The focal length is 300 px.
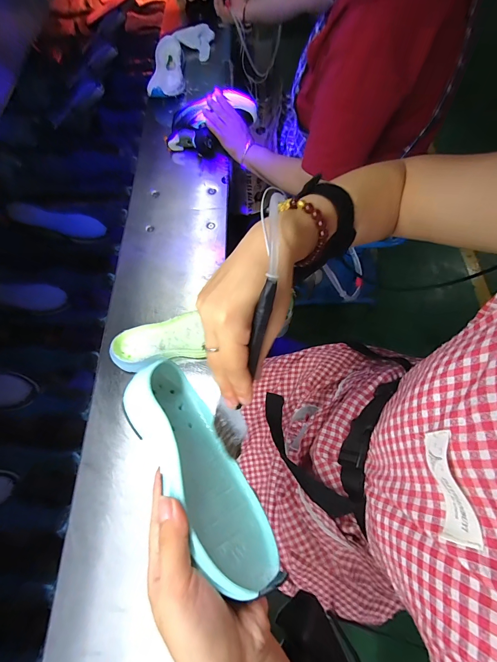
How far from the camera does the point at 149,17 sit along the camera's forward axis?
1.18 metres

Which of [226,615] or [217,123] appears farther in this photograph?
[217,123]

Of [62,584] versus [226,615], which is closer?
[226,615]

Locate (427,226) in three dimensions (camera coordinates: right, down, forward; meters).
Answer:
(0.159, -0.092, 0.268)

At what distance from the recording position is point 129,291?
620 mm

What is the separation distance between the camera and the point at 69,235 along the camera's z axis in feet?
2.36

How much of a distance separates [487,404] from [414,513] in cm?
9.8

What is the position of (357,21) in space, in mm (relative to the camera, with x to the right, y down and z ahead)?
(159, -452, 441)

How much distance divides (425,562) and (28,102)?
1431 mm

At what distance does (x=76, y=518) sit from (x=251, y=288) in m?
0.50

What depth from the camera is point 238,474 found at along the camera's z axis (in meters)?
0.27

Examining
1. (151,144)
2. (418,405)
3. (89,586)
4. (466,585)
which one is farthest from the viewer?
(151,144)

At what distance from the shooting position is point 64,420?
22.87 inches

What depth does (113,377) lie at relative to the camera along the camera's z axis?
558mm

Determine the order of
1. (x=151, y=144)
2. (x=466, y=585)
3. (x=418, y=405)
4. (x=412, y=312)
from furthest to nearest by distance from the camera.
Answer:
(x=412, y=312)
(x=151, y=144)
(x=418, y=405)
(x=466, y=585)

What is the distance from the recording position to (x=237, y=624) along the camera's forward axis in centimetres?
17.8

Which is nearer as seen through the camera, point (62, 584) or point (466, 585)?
point (466, 585)

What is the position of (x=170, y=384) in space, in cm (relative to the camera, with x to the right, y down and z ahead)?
(-7.8, 5.4, 30.2)

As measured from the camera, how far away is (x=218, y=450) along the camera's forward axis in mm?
277

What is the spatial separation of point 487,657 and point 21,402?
70.0 cm

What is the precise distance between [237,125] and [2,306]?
0.67 metres

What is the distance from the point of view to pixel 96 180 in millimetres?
868

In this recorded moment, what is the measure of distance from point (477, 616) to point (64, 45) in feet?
5.74
